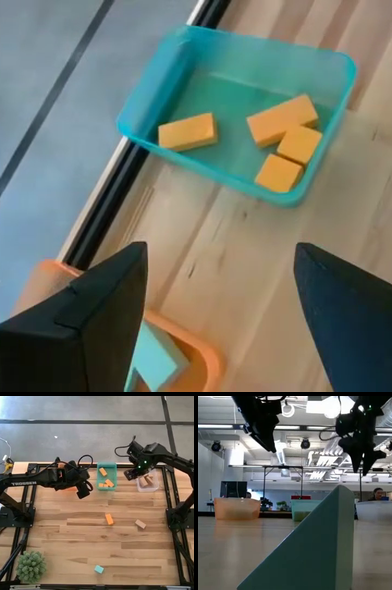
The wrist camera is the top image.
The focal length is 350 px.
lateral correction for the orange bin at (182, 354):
left
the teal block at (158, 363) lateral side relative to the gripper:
left
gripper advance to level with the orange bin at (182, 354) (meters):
0.143
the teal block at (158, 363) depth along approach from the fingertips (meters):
0.125
